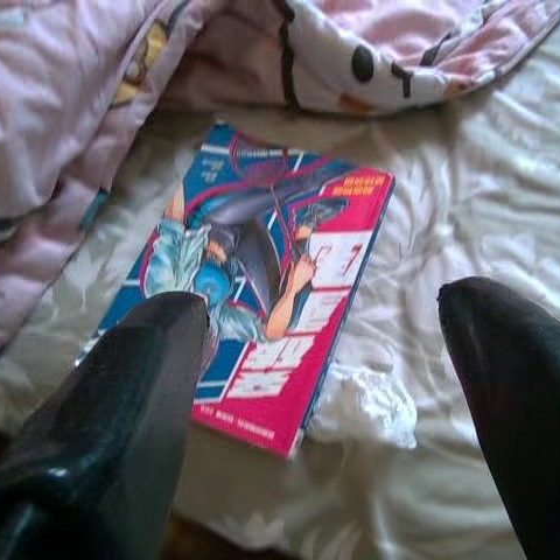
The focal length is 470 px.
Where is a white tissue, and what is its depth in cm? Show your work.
Pixel: (366, 405)
Edges: (317, 401), (415, 409)
Apparent size = sqrt((415 - 317)^2 + (409 - 401)^2) = 98 px
True size ≈ 6.1 cm
Distance = focal length * true size / apparent size = 470 * 6.1 / 98 = 29.3 cm
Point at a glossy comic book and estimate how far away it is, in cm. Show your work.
Pixel: (266, 232)
Edges: (147, 243), (344, 318)
Apparent size = sqrt((344 - 147)^2 + (318 - 243)^2) = 211 px
True size ≈ 15.0 cm
Distance = focal length * true size / apparent size = 470 * 15.0 / 211 = 33.4 cm
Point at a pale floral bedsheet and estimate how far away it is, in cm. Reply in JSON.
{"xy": [546, 183], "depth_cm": 36.3}
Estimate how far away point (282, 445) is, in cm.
27.6
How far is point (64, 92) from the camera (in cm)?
29.3
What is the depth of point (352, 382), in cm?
29.5
